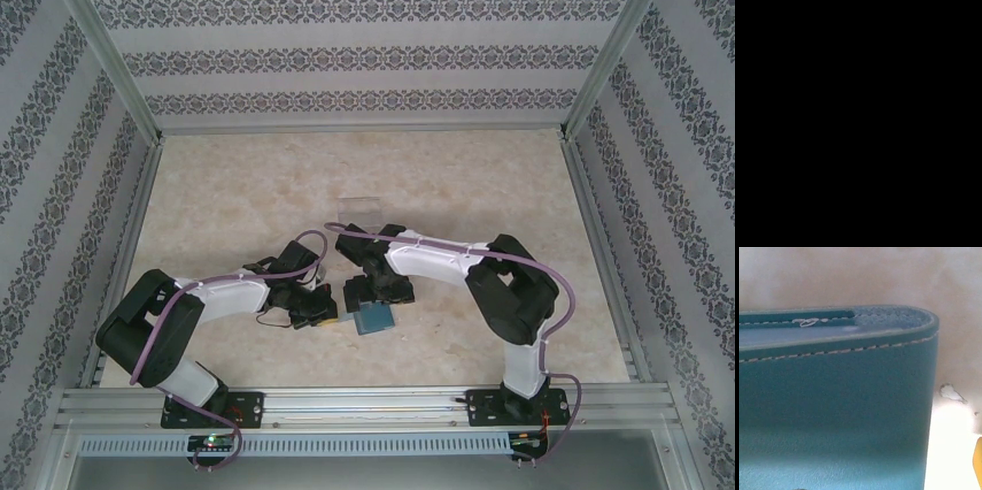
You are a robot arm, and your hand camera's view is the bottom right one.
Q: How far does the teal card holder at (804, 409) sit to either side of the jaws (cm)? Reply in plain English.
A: Just about 1.2 cm left.
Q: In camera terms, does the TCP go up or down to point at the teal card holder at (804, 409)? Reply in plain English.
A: That's a move up.
